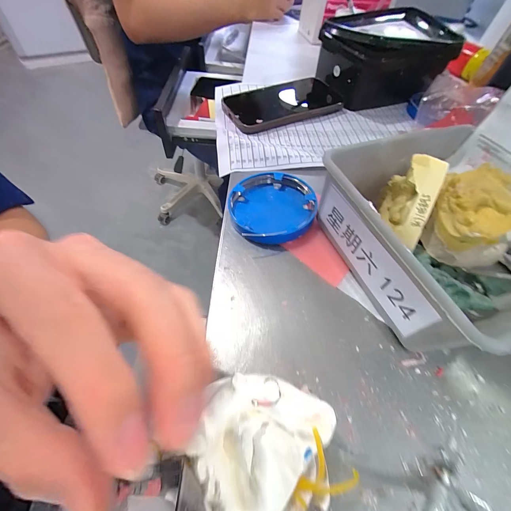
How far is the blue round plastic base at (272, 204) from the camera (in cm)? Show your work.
Endpoints: (228, 208), (317, 208)
Actual size ≈ 8.3 cm
Size in the image = 317 - 228 = 89 px
Focal length ≈ 250 px
Distance = focal length · actual size / size in the image = 250 · 8.3 / 89 = 23.3 cm
